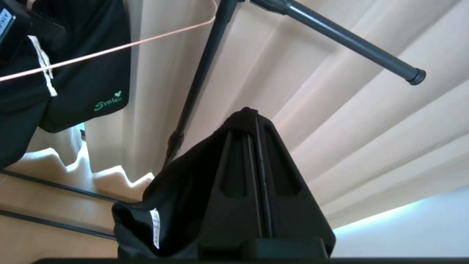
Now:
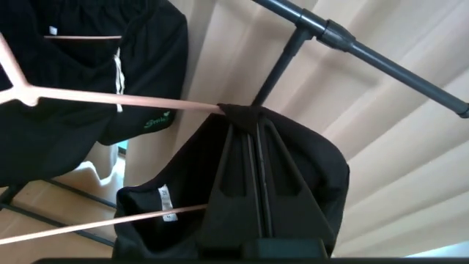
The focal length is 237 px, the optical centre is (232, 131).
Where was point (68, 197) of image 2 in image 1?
[30, 187]
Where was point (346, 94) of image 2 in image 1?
[306, 61]
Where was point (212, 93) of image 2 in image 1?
[166, 67]
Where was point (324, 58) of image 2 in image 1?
[281, 23]
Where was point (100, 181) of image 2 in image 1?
[66, 167]
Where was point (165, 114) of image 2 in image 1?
[117, 94]
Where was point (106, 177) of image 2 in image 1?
[72, 163]
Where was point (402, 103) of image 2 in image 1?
[363, 69]
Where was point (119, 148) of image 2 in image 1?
[82, 132]
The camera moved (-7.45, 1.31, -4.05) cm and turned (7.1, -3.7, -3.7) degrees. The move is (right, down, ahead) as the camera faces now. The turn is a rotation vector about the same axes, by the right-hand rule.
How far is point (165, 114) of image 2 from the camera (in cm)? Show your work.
Same point in image 1: (117, 94)
Lens distortion: small
Corrected for the turn = (117, 94) rotated by (-7.1, 3.7, 3.7) degrees = (138, 118)
Shift in x = 138 - 165 = -27 px
Pixels from centre = 138 - 232 = -94 px
Depth = (focal length * move right - pixels from centre * move ahead) / shift = (237 * (-7.45) - (-94) * (-4.05)) / (-27) = (-1765.65 - 380.7) / (-27) = -2146.35 / (-27) = 79.5 cm
